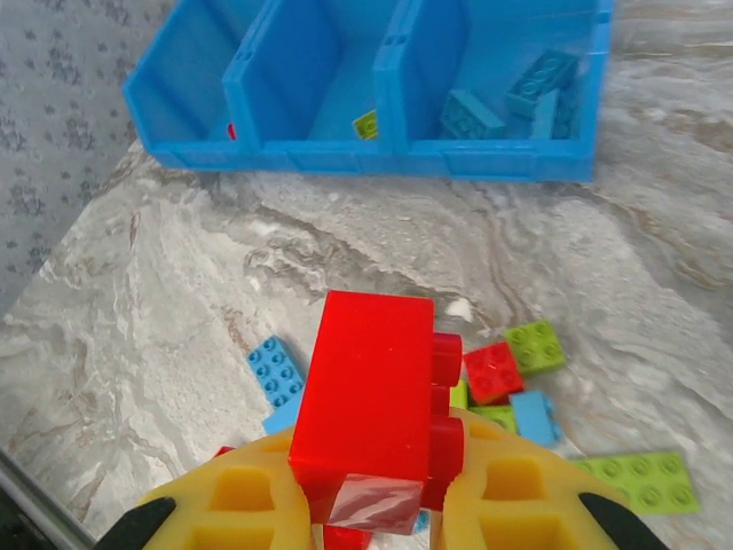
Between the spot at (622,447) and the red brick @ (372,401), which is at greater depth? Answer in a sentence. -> The spot at (622,447), it's more distant.
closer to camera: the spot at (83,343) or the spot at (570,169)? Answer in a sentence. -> The spot at (570,169) is in front.
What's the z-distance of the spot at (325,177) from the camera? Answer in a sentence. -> It's 46.8 cm away.
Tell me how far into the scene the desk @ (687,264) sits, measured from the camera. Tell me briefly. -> About 31.2 cm from the camera.
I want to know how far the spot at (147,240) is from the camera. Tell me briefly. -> Close to 51.9 cm.
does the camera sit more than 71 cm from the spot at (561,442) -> nope
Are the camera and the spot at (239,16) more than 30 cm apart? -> yep
